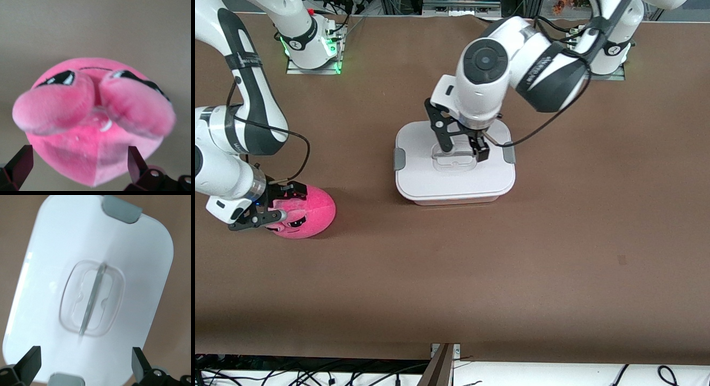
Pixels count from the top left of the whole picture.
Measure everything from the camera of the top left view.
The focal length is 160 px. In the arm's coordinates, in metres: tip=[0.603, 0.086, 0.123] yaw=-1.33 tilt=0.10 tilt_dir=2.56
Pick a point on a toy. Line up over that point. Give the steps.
Toy: pixel (92, 123)
Going straight down, the gripper lands at: (82, 150)
Offset right in the picture ≈ 0.011 m
Offset up in the picture ≈ 0.032 m
Picture right, in the arm's axes = (cos(yaw), sin(yaw)) = (cos(-1.33), sin(-1.33)) = (0.238, -0.971)
Picture up, in the arm's axes = (-sin(yaw), cos(yaw)) = (0.971, 0.238)
Move = offset right × picture right + offset up × picture up = 0.011 × (0.238, -0.971) + 0.032 × (0.971, 0.238) = (0.034, -0.003) m
New position = tip + move = (0.603, 0.086) + (0.034, -0.003) = (0.637, 0.083) m
Length of the move = √(0.034² + (-0.003)²) = 0.034 m
Lined up before the move (within 0.02 m)? 0.034 ≥ 0.02, so no
